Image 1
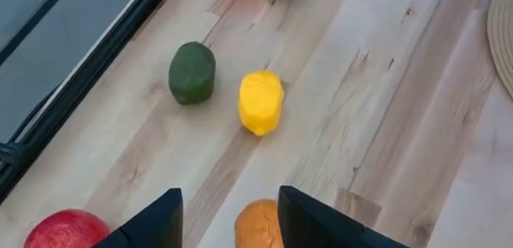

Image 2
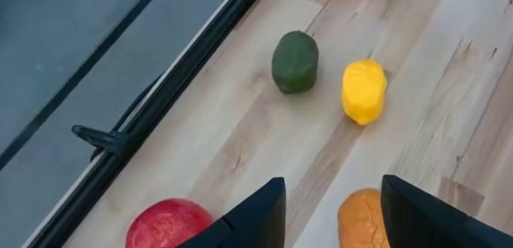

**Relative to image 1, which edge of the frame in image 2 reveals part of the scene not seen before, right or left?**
left

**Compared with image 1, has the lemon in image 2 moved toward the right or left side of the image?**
right

